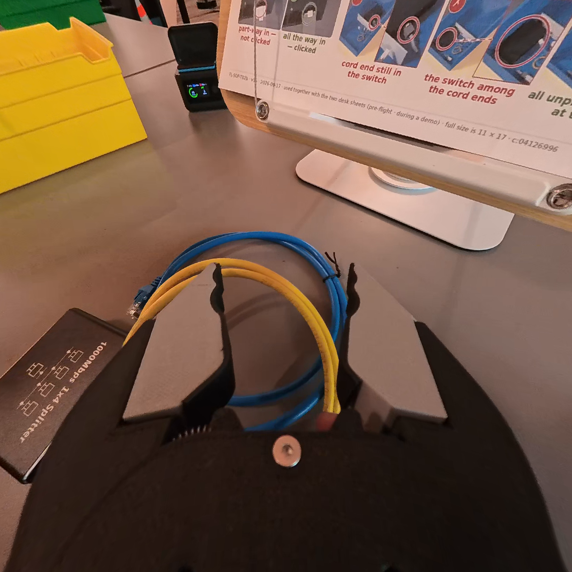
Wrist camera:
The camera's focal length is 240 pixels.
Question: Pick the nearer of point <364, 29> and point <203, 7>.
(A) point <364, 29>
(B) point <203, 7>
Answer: (A)

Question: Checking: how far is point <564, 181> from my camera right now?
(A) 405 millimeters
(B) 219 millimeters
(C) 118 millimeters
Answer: (C)

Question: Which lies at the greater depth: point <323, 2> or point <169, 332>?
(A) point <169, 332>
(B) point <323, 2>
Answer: (B)

